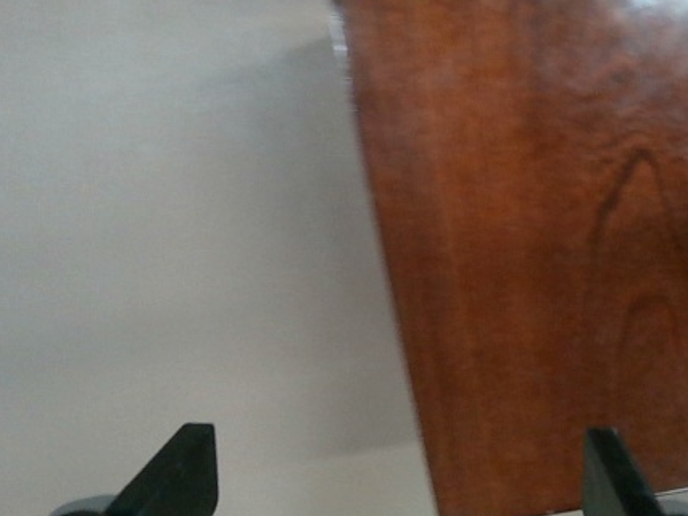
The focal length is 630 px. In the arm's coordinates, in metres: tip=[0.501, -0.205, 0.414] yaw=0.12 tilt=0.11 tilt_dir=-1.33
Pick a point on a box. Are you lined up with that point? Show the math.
Box: pixel (593, 218)
Going straight down, the gripper lands at: (416, 260)
Error right in the image ≈ 0.104 m
Error up in the image ≈ 0.022 m
Image right, in the arm's axes = (cos(yaw), sin(yaw)) = (cos(0.12), sin(0.12)) = (0.993, 0.120)
Image up, in the arm's axes = (-sin(yaw), cos(yaw)) = (-0.120, 0.993)
Move = error right × image right + error up × image up = 0.104 × (0.993, 0.120) + 0.022 × (-0.120, 0.993) = (0.101, 0.034) m
New position = tip + move = (0.501, -0.205) + (0.101, 0.034) = (0.602, -0.171) m
Length of the move = √(0.101² + 0.034²) = 0.107 m
Lined up (within 0.02 m)? 0.107 ≥ 0.02, so no
